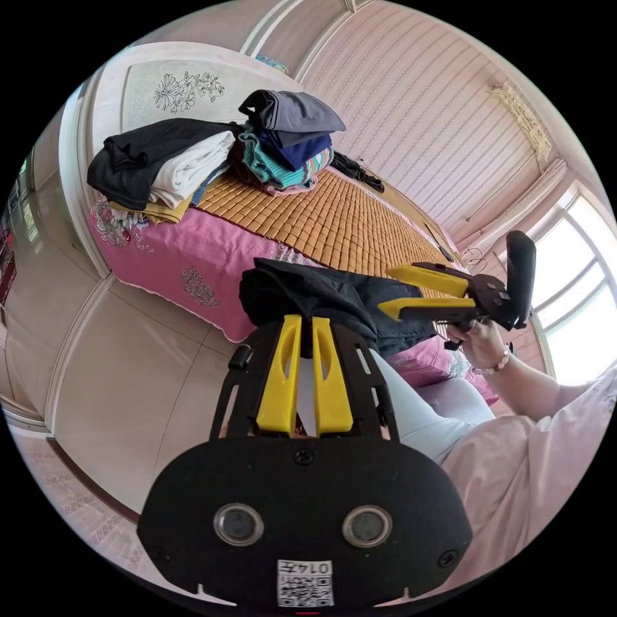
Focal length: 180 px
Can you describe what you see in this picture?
A person in a pink top sits by a bed with a woven mat and pink bedding, holding a yellow-fingered gripper near a dark garment, with stacks of folded clothes further along the bed.
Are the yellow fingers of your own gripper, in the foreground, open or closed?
They look slightly open, with a narrow gap between them.
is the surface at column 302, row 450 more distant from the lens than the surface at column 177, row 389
Nope.
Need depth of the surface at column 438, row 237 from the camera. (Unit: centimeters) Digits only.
135.1
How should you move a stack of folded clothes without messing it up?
Support it from underneath and keep it level.
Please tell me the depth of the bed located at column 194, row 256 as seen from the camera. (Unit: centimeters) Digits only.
34.2
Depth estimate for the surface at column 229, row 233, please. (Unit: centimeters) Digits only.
36.7
